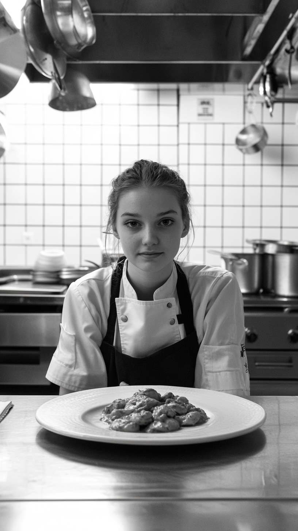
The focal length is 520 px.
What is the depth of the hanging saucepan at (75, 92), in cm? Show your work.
Edge pixels: (48, 102), (96, 102)
Physical size ≈ 17.3 cm
Size in the image = 96 - 48 = 48 px
Depth = focal length * physical size / size in the image = 520 * 17.3 / 48 = 187.4 cm
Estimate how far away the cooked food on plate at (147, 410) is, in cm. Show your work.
Edge pixels: (99, 418), (209, 418)
Physical size ≈ 14.7 cm
Size in the image = 209 - 99 = 110 px
Depth = focal length * physical size / size in the image = 520 * 14.7 / 110 = 69.5 cm
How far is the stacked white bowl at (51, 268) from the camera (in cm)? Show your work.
Edge pixels: (49, 248), (49, 283)
Physical size ≈ 17.6 cm
Size in the image = 283 - 248 = 35 px
Depth = focal length * physical size / size in the image = 520 * 17.6 / 35 = 261.5 cm
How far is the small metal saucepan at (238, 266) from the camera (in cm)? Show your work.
Edge pixels: (211, 253), (259, 253)
Physical size ≈ 21.6 cm
Size in the image = 259 - 211 = 48 px
Depth = focal length * physical size / size in the image = 520 * 21.6 / 48 = 234.0 cm
